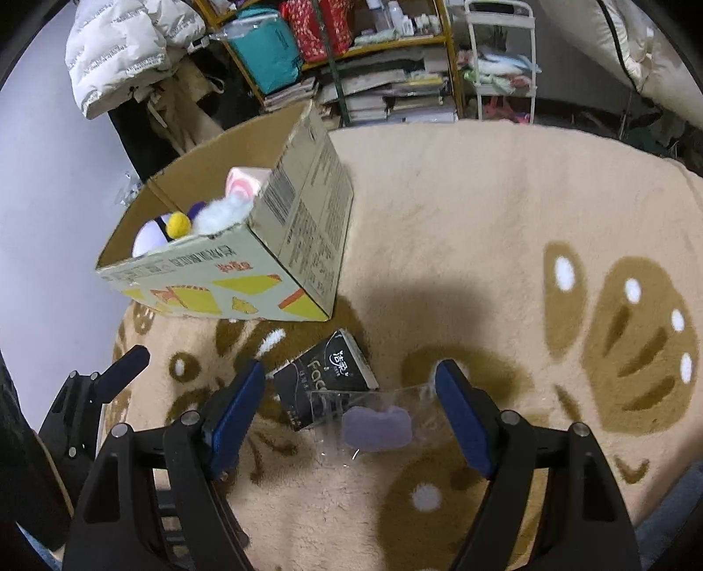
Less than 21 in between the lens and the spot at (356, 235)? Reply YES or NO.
YES.
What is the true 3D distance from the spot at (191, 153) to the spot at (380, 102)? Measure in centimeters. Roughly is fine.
Around 81 cm.
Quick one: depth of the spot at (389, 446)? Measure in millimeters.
It's 140 mm away.
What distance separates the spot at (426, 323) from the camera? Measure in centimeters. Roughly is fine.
Close to 18 cm.
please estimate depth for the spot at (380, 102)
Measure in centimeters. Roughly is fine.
It's about 78 cm away.
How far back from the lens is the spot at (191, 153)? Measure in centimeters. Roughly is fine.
23 cm, roughly.
